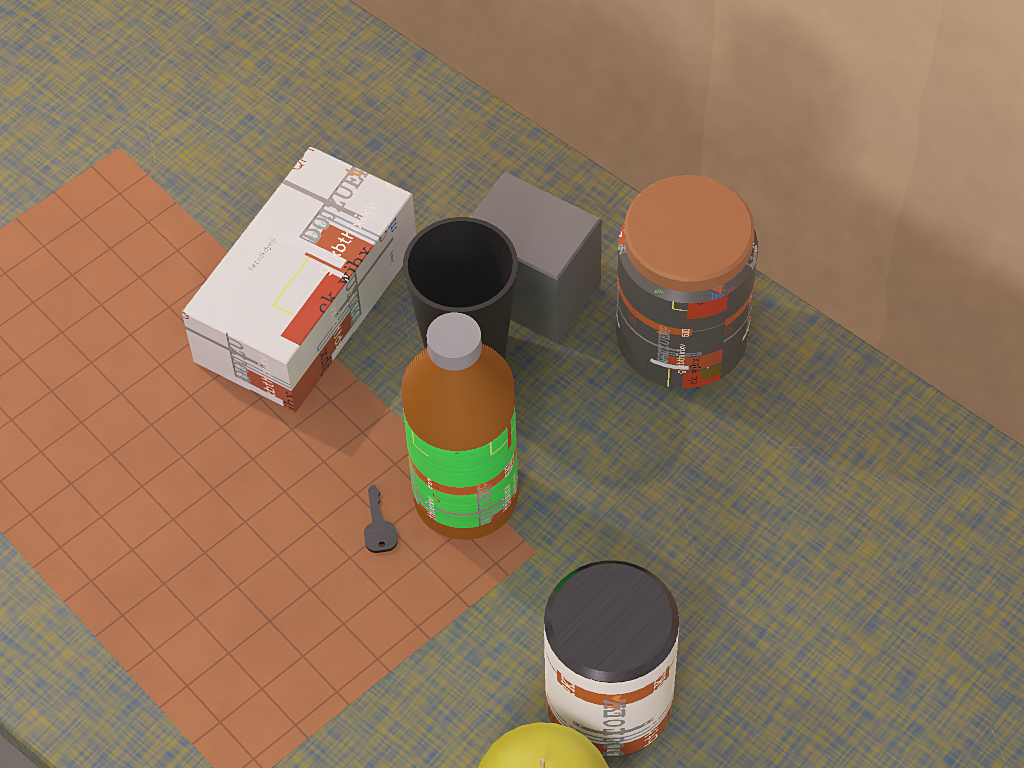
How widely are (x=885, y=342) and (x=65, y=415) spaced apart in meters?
0.670

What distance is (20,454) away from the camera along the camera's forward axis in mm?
1541

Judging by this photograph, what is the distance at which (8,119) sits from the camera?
1680 mm

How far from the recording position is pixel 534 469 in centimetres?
152.8

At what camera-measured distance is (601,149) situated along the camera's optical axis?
6.567 feet

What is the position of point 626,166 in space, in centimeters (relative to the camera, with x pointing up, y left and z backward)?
(17.5, -9.2, -199.3)

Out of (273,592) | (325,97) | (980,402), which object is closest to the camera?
(273,592)

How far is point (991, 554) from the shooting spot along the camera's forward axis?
1.490 m

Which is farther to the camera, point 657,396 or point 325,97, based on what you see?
point 325,97

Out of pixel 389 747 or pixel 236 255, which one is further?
pixel 236 255

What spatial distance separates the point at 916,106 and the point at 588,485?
0.368 meters

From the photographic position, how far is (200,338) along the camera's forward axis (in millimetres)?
1540

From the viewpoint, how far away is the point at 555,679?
4.503ft

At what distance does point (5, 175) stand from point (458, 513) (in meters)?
0.417

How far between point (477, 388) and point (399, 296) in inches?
8.91

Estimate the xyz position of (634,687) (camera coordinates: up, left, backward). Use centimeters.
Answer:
(-16.5, -6.7, -134.6)

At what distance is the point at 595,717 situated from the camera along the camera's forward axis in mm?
1377
